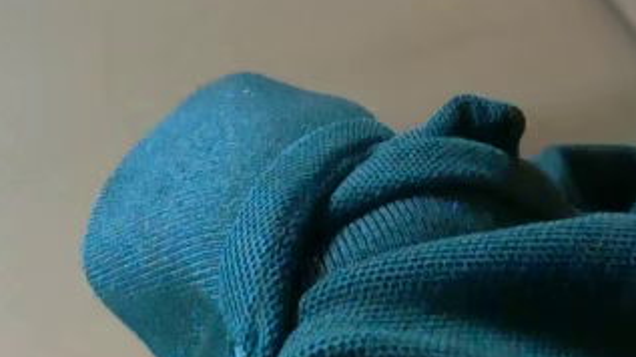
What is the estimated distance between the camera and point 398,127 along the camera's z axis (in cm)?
43.2

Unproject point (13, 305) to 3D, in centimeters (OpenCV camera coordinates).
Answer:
(-21.1, 8.8, 44.9)

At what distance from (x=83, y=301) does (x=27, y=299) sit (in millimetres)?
38

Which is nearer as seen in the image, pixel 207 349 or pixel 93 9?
pixel 207 349

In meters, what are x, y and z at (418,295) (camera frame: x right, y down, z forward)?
(0.012, 0.014, 0.083)

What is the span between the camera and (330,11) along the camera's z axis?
39.7cm

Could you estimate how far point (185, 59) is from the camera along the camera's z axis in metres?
0.398

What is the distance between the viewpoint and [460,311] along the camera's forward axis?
0.084 m

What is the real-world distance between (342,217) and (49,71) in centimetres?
34.8

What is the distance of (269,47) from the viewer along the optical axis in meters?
0.401

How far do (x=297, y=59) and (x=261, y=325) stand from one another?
335 millimetres

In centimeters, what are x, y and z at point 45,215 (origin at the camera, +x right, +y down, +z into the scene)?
(-18.1, 2.4, 42.6)

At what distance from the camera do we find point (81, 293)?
0.451 meters

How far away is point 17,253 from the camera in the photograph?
0.434 m

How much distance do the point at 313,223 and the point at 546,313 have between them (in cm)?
3.3

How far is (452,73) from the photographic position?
42.1 centimetres

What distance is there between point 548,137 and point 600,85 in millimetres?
48

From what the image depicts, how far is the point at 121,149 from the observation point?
41.4 cm

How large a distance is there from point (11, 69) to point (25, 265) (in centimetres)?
13.6
